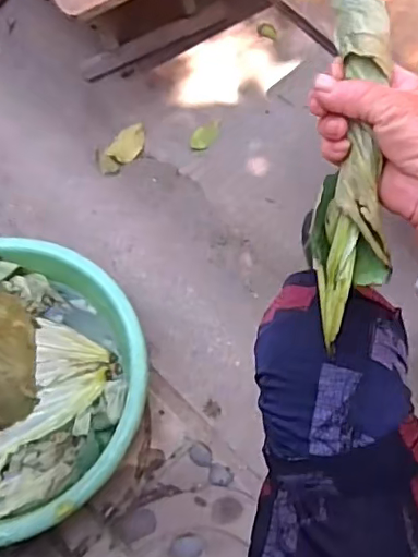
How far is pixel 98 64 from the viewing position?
109.7 centimetres

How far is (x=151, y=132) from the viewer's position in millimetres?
1053

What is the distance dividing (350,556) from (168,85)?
0.874 metres

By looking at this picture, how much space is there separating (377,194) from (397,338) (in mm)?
140

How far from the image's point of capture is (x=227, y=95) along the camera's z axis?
1075 mm

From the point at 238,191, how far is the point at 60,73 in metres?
0.412

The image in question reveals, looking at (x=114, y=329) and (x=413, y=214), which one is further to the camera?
(x=114, y=329)

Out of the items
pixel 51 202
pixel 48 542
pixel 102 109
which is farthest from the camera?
pixel 102 109

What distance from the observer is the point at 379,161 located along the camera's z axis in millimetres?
389

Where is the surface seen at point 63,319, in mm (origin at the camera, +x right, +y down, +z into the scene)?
(-184, 53, 803)

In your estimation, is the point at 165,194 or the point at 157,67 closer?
the point at 165,194

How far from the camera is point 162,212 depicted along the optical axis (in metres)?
0.975

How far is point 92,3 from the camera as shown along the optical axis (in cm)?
81.0

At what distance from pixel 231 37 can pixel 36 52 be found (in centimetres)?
36.2

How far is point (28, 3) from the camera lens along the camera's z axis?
118.7 centimetres

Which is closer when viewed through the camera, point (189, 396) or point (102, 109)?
point (189, 396)

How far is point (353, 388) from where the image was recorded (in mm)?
433

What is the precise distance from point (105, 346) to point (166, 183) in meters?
0.342

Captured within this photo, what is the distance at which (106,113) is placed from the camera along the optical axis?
1061 mm

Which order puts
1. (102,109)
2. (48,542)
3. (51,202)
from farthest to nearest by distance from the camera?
(102,109) → (51,202) → (48,542)

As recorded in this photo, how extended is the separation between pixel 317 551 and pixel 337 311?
6.69 inches

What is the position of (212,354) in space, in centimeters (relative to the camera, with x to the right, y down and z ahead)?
(0.5, 10.1, 82.0)

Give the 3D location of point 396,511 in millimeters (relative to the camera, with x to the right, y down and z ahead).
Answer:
(129, 160, 413)
